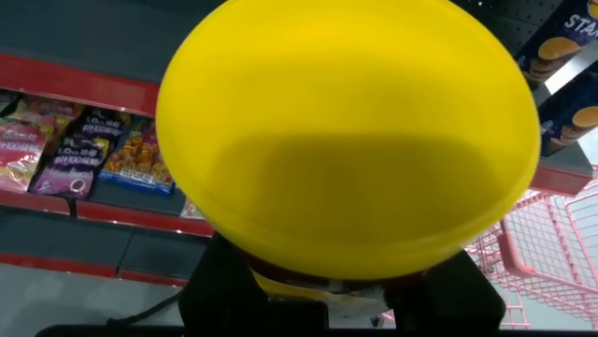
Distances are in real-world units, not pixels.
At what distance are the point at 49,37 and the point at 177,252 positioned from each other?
772 millimetres

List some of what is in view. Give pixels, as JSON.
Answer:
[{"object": "chip can", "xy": [346, 131]}, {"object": "pink cart", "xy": [548, 248]}]

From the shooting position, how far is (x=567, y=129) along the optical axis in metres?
0.410

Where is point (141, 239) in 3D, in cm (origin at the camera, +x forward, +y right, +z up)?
(101.5, -50.8, -23.7)

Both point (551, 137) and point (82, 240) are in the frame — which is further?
point (82, 240)

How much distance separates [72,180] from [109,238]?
382 millimetres

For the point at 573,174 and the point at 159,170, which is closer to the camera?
the point at 573,174

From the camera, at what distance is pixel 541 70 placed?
0.508 meters

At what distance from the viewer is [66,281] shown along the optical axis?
98.3cm

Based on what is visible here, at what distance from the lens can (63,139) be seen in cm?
74.2

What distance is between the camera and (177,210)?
70.8cm

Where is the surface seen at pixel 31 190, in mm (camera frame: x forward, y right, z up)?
(679, -575, -54)

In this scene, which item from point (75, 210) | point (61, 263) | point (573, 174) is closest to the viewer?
point (573, 174)

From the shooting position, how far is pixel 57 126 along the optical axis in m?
0.738

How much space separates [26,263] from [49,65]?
34.47 inches

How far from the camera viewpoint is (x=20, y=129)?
70.9 cm

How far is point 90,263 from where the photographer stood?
0.953 m

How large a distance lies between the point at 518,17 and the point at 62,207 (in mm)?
1001
